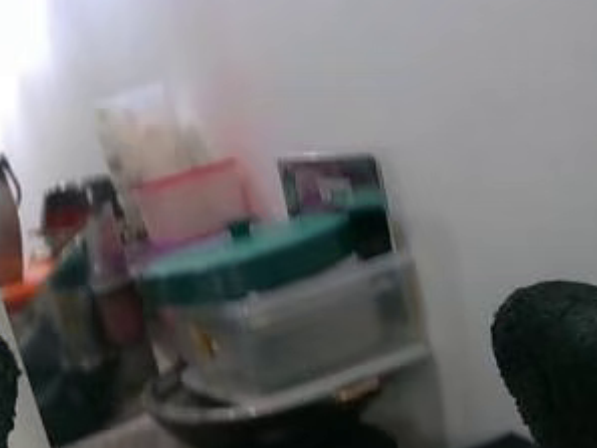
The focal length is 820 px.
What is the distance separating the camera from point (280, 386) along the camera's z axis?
3.283 feet

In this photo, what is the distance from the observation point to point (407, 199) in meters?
1.017

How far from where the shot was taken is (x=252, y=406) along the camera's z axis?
0.971 m

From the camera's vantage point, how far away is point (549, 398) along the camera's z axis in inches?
3.61
